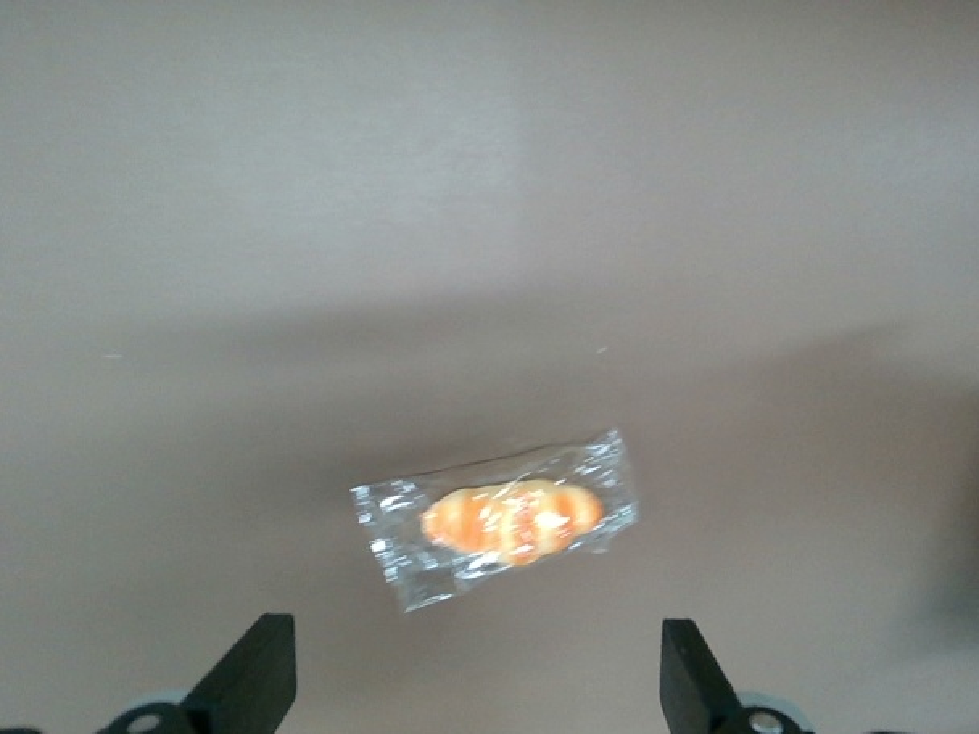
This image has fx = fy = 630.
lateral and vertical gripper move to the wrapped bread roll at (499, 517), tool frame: Left 0.1 centimetres and down 9.0 centimetres.
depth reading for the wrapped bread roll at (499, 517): 47.0 centimetres.
